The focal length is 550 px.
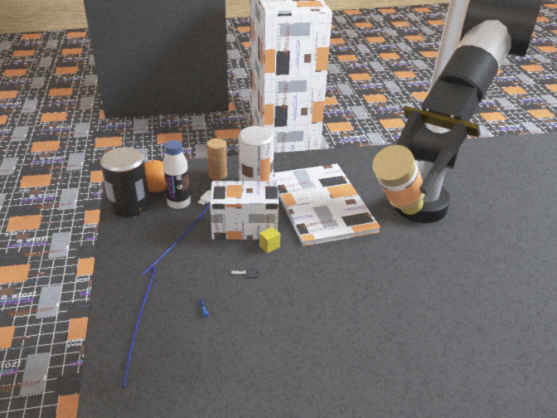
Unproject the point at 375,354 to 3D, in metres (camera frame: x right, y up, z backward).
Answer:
(0.137, -0.207, -0.785)

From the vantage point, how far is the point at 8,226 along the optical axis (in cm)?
197.8

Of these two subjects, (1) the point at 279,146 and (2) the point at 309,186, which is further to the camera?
(1) the point at 279,146

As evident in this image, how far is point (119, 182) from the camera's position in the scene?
3.137ft

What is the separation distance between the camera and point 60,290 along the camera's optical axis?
1740mm

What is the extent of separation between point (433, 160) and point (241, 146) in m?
0.342

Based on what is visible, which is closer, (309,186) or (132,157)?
(132,157)

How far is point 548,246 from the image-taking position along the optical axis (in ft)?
3.215

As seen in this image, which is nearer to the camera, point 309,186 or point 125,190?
point 125,190

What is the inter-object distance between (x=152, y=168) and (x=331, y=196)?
343 mm

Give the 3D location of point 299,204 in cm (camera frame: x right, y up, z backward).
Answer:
(4.0, 0.9, -103.9)

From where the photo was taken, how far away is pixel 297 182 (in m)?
1.096

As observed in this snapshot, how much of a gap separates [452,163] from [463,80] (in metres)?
0.277

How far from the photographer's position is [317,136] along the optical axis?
2.215m

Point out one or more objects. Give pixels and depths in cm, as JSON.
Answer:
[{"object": "can", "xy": [255, 154], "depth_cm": 101.1}, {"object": "bottle", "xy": [399, 177], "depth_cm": 62.3}, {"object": "box", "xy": [243, 209], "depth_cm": 93.1}]

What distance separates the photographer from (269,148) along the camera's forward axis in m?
1.017

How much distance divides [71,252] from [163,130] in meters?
0.847

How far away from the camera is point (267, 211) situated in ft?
3.073
